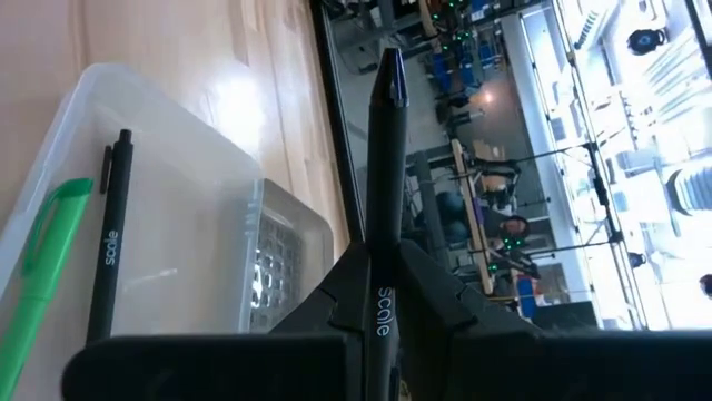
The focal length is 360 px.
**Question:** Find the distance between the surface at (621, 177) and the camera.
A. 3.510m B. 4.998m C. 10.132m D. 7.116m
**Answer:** A

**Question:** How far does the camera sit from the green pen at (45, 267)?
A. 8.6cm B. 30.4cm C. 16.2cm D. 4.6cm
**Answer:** C

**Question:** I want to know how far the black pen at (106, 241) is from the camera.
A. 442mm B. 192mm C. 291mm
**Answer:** B

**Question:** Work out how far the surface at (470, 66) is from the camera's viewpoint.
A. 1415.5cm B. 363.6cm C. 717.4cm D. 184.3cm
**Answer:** B

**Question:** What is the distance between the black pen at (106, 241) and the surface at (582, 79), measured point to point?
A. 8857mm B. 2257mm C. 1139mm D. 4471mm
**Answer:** D

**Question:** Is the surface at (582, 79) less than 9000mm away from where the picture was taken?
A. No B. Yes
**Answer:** B

